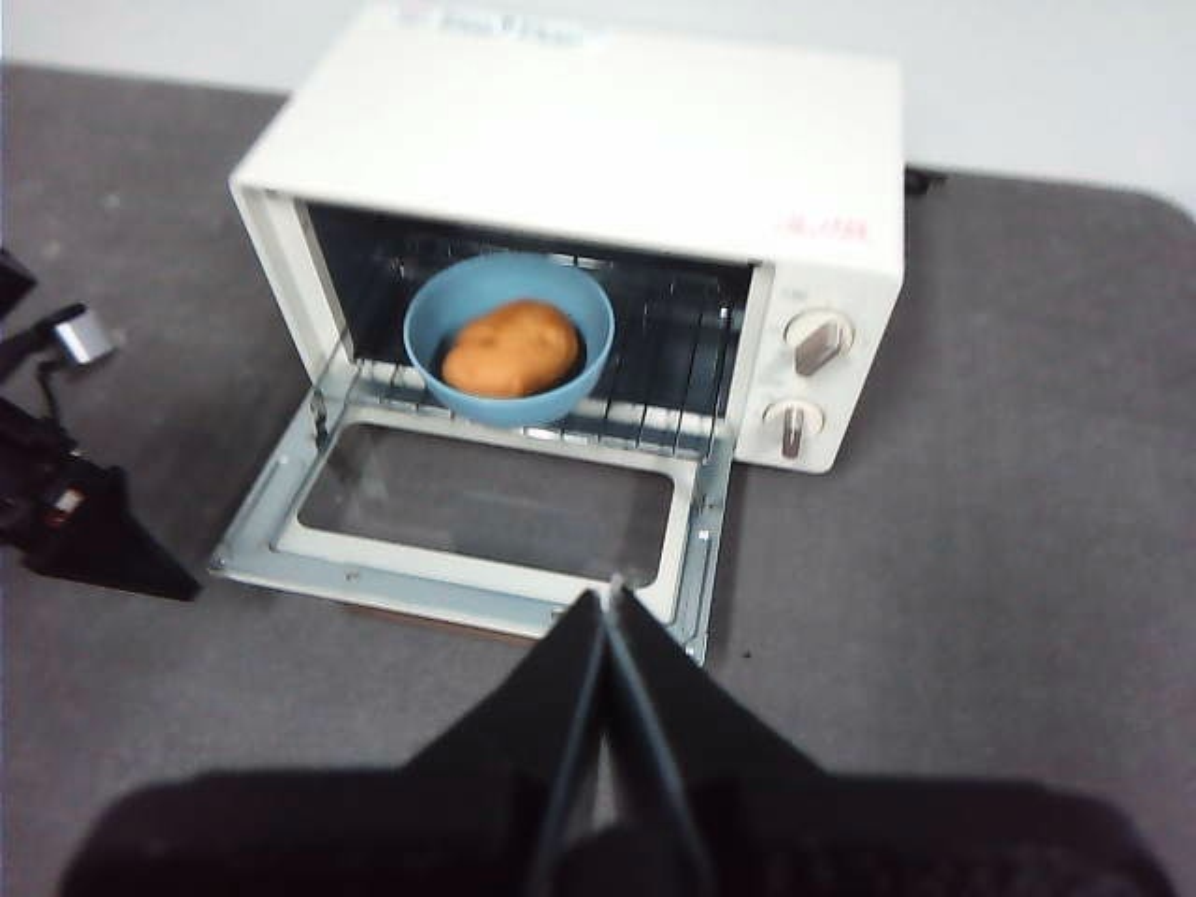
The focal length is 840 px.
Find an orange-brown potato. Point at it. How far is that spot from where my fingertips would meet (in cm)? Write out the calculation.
Where the fingertips would meet: at (611, 608), depth ≈ 13.4 cm
Orange-brown potato: at (511, 352), depth ≈ 47.1 cm
Forward = object depth − fingertip depth = 47.1 − 13.4 = 33.7 cm
Right of the fingertips ≈ -5.7 cm
Down from the fingertips ≈ -7.8 cm
Total distance = √(forward² + right² + down²) = √(33.7² + (-5.7)² + (-7.8)²) = 35.1 cm
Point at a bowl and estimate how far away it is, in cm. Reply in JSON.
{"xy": [511, 281], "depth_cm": 51.6}
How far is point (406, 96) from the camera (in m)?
0.505
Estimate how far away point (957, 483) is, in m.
0.602
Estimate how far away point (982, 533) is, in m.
0.577
